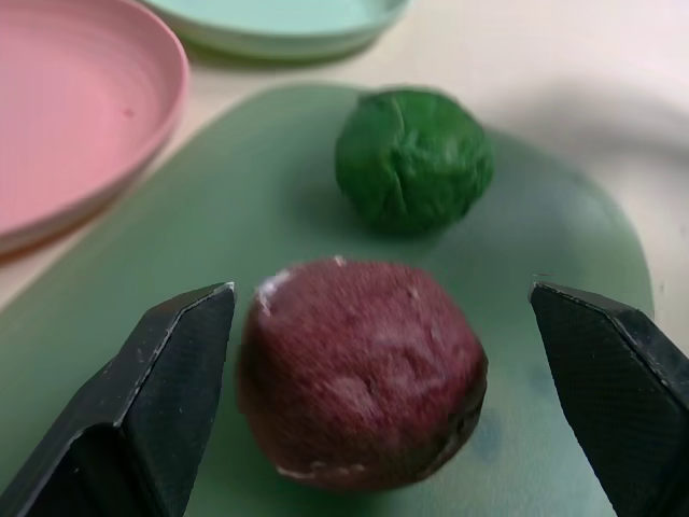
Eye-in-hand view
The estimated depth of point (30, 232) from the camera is 147 mm.
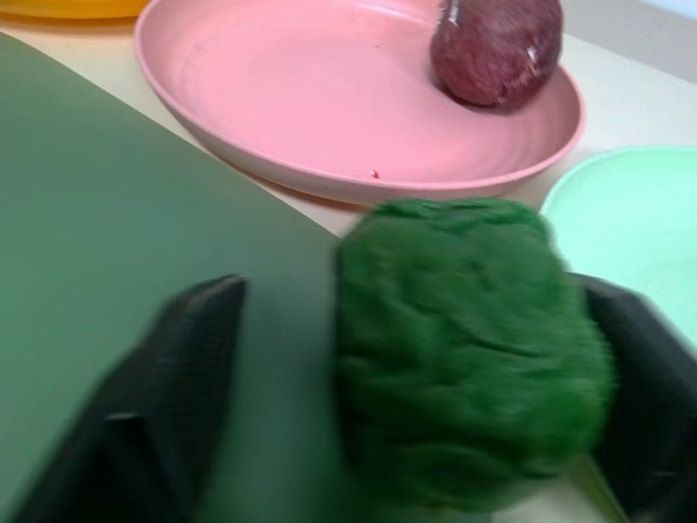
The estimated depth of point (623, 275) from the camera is 144 mm.
